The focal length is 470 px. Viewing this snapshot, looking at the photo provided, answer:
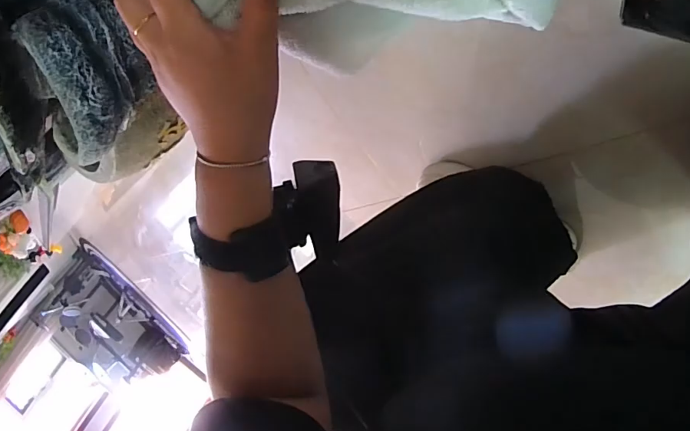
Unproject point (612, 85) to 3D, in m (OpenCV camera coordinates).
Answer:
(0.312, -0.150, 0.477)

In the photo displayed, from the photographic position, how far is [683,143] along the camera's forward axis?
46.7 cm

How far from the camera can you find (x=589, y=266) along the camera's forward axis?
0.703m

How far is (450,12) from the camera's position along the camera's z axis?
0.251m

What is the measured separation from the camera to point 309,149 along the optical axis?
35.69 inches

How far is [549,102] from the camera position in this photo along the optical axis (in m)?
0.544

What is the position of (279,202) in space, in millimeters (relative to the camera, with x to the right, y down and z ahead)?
(-43, -8, 308)

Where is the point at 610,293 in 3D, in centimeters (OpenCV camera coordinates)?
(44.0, 14.6, 70.6)

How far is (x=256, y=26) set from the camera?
0.241 m

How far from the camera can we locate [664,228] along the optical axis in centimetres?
56.3

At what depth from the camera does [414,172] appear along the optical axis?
76.4 cm

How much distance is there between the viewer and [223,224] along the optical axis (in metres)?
0.287
